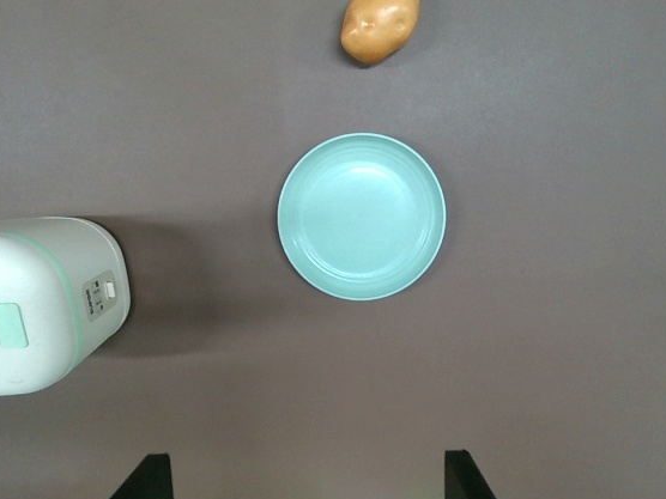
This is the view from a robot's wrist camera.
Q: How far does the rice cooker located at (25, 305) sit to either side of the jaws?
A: Roughly 281 millimetres left.
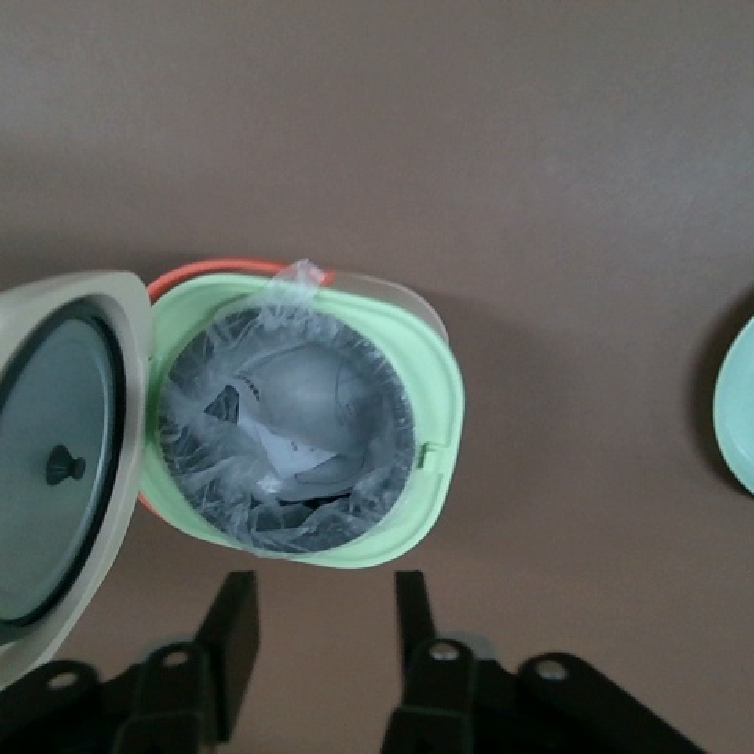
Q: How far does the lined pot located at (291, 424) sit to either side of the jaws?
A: Roughly 33 millimetres left.
